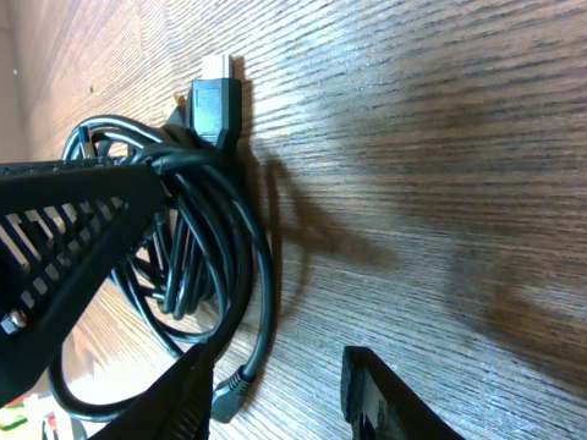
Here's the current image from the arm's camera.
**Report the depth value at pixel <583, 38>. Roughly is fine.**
Pixel <583, 38> appears at a camera distance of 7cm.

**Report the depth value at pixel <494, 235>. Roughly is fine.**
Pixel <494, 235> appears at a camera distance of 9cm.

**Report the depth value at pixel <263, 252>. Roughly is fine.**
Pixel <263, 252> appears at a camera distance of 15cm.

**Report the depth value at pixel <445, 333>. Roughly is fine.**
Pixel <445, 333> appears at a camera distance of 11cm.

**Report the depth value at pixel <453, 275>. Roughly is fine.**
Pixel <453, 275> appears at a camera distance of 10cm.

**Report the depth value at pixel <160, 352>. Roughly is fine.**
Pixel <160, 352> appears at a camera distance of 28cm.

